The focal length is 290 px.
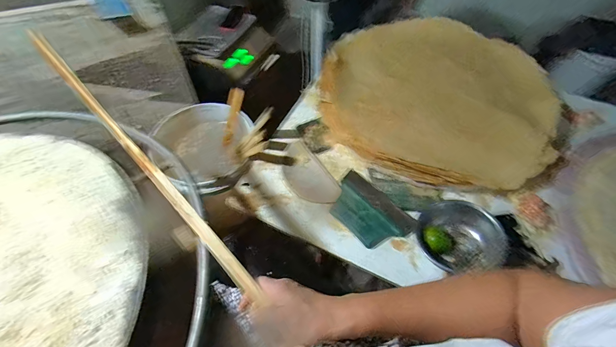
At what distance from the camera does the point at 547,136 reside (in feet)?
2.412

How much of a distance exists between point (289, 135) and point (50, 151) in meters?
0.519

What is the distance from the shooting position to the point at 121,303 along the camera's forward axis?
1.376 feet

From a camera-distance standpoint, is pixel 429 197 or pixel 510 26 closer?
pixel 429 197

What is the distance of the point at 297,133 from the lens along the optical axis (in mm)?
827

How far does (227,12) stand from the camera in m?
1.339

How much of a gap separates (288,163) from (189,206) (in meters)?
0.398

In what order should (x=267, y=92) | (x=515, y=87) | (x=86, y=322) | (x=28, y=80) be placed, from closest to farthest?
(x=86, y=322) → (x=28, y=80) → (x=515, y=87) → (x=267, y=92)

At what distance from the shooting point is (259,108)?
1.338 meters

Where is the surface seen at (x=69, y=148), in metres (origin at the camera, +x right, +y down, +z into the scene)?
(-0.460, -0.048, 0.567)

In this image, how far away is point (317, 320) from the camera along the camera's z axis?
0.317 meters

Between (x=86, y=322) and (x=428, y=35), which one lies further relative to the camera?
(x=428, y=35)

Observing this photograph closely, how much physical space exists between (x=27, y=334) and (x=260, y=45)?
1.222 metres

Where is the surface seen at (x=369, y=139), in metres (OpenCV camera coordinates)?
(0.157, -0.086, 0.747)

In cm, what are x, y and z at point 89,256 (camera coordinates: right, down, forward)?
(-33.7, 12.8, 45.3)

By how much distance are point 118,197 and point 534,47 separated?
243.6 centimetres

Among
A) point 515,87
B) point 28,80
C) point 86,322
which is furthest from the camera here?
point 515,87

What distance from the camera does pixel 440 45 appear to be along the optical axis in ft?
3.102

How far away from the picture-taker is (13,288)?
0.422 m

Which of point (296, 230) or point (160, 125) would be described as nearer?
point (296, 230)

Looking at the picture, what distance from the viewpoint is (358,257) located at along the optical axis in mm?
633

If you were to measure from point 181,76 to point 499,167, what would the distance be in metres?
0.894

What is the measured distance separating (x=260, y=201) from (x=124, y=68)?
21.35 inches
